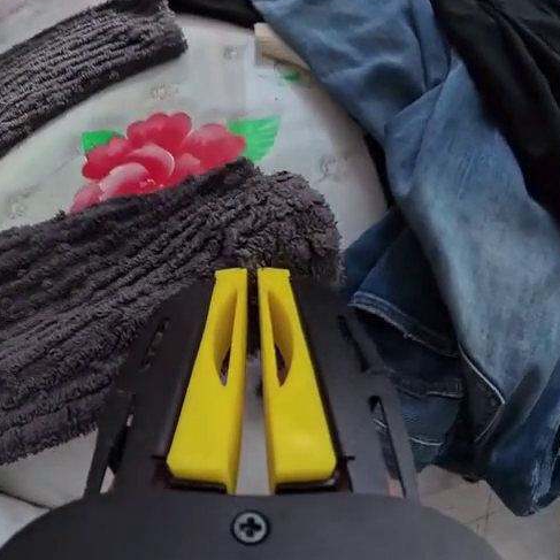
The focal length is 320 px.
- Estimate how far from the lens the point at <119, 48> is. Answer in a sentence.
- It's 39.5 centimeters away.
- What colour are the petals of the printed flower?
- The petals are red and pink.
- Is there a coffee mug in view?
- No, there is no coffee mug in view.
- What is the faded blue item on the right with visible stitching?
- A pair of jeans
